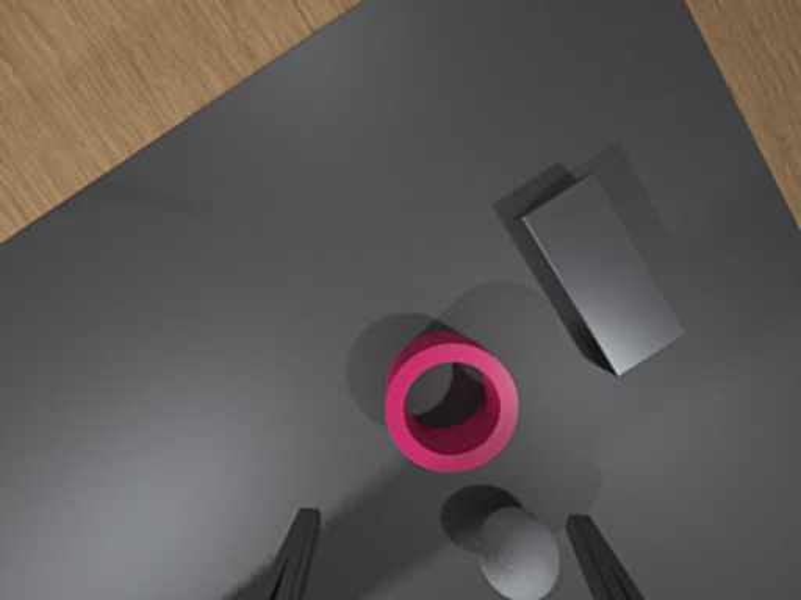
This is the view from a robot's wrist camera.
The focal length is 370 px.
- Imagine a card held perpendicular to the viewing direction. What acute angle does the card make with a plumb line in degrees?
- 84°
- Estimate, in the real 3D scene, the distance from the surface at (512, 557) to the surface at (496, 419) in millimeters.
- 107mm
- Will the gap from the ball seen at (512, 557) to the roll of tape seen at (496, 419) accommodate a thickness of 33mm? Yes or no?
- yes
